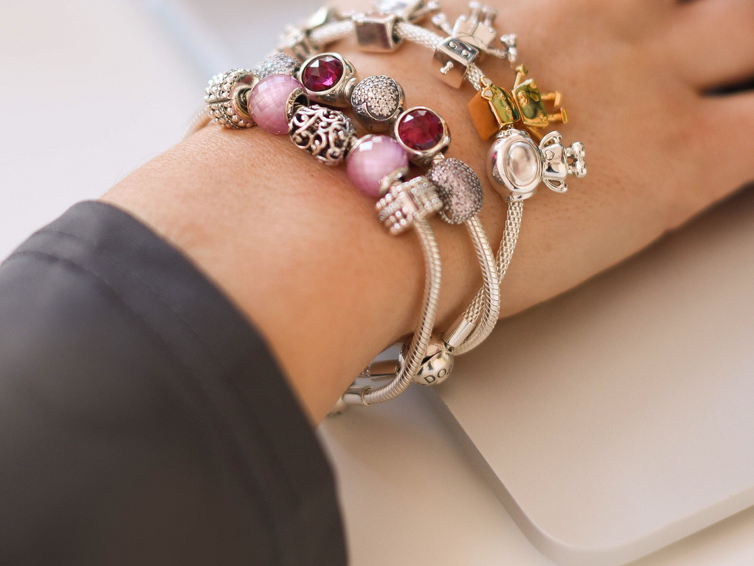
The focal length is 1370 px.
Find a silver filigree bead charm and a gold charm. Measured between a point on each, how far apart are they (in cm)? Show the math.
Silver filigree bead charm: at (457, 190), depth ≈ 21.6 cm
Gold charm: at (515, 107), depth ≈ 23.4 cm
Gap across the image ≈ 1.7 cm
Depth gap = 23.4 − 21.6 = 1.8 cm
Straight-line distance = √(gap across the image² + depth gap²) = √(1.7² + 1.8²) = 2.5 cm
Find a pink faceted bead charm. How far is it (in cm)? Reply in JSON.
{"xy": [374, 162], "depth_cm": 21.7}
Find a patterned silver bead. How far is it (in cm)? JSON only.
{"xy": [321, 133], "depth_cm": 22.2}
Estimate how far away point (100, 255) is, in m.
0.198
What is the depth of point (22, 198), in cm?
25.9
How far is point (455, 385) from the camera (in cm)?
22.4
